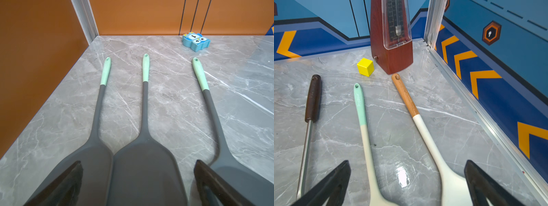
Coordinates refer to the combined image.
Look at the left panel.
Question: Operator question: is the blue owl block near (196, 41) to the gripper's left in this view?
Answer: No.

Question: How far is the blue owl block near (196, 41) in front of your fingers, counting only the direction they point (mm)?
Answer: Something like 297 millimeters.

